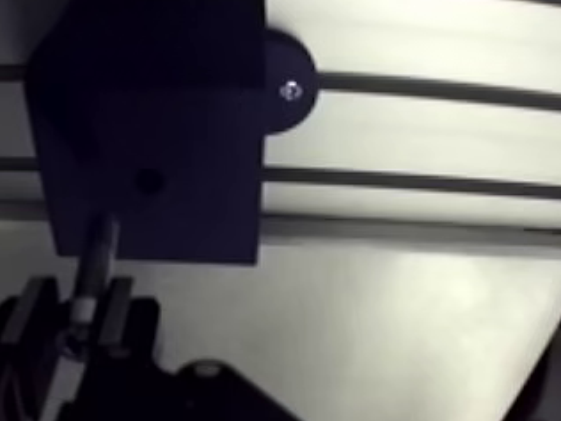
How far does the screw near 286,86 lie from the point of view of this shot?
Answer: The distance from the camera to the screw near 286,86 comes out to 0.264 m.
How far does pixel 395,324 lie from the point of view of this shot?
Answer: The distance from the camera to pixel 395,324 comes out to 0.364 m.
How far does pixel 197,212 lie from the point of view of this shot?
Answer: The distance from the camera to pixel 197,212 comes out to 0.229 m.
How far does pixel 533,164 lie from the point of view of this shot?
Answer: The distance from the camera to pixel 533,164 comes out to 0.304 m.
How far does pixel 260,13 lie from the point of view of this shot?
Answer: The distance from the camera to pixel 260,13 comes out to 0.237 m.
